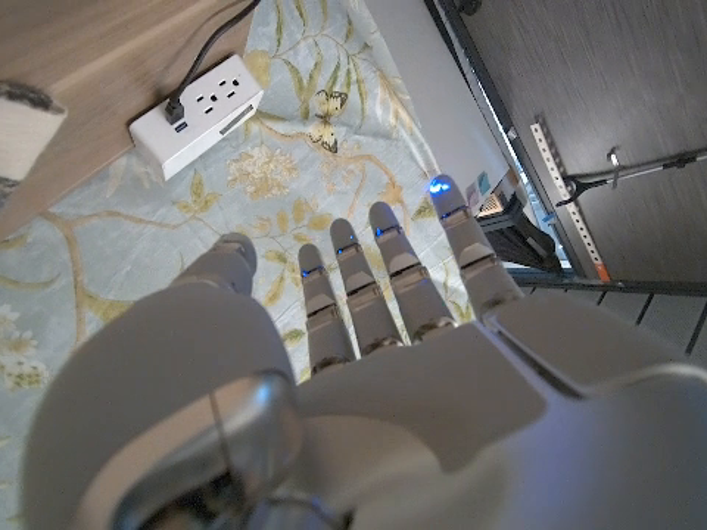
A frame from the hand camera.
| camera depth of the point at (548, 225) | 1739 mm. |
| depth at the point at (514, 217) | 1735 mm. |
| nearer item, the point at (11, 324) vs the point at (173, 52) | The point at (173, 52). |
| 3D dist the point at (11, 324) to the point at (548, 225) | 1986 mm. |
| relative depth the point at (665, 105) wrt the point at (87, 273) | 742 mm. |
| the point at (366, 114) depth | 499 mm. |
